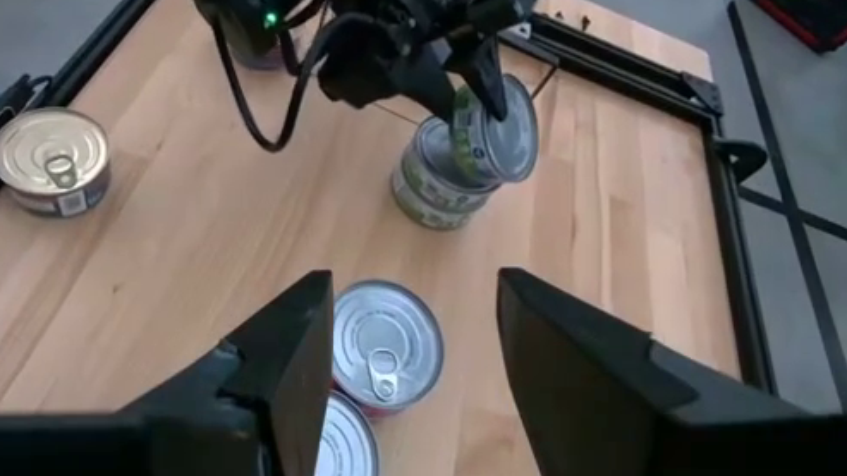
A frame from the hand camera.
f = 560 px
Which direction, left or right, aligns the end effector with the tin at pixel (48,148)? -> Left.
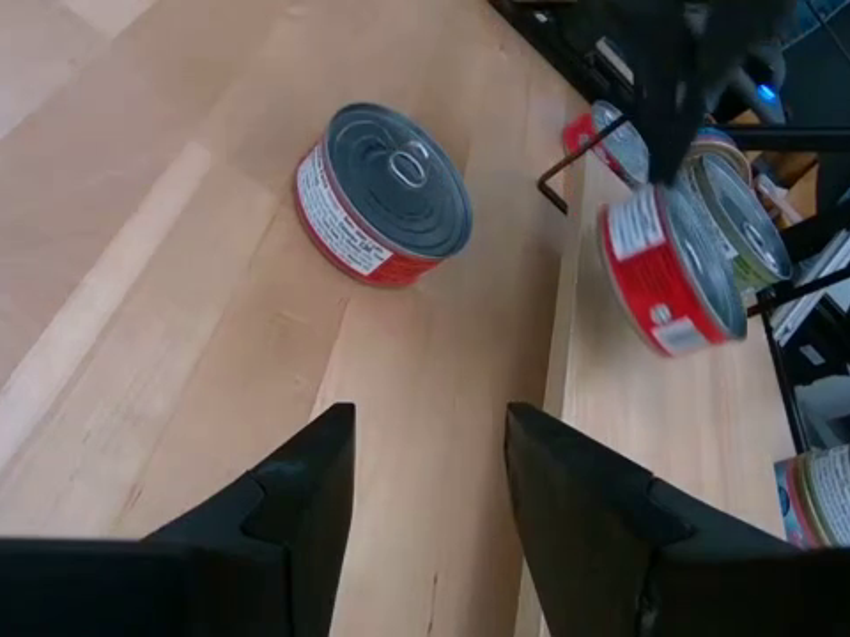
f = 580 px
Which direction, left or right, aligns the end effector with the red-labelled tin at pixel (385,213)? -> Left.
